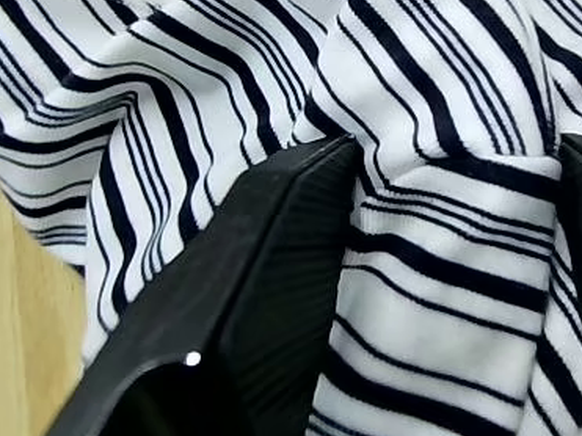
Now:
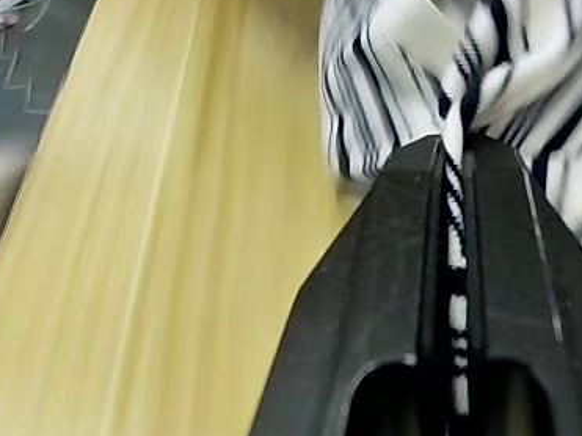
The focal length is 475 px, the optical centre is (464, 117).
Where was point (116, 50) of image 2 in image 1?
out of view
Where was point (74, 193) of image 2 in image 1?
out of view
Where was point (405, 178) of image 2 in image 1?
on the gripper
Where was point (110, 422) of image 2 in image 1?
out of view
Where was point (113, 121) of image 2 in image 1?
out of view
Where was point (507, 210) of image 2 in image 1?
on the gripper
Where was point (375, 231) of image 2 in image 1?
on the gripper
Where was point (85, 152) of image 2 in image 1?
out of view
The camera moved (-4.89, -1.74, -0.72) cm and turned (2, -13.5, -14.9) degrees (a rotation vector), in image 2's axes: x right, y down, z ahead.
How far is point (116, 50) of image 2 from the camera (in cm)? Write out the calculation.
Same point in image 1: out of view, so can't triangulate
Depth ≈ 26.2 cm
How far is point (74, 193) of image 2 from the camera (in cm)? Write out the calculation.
Same point in image 1: out of view, so can't triangulate
Depth ≈ 20.9 cm
